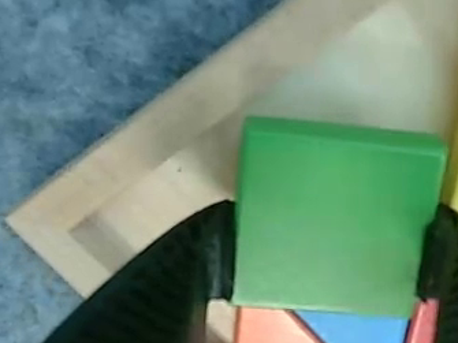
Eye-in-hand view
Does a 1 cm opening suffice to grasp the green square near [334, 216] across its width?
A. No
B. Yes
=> A.
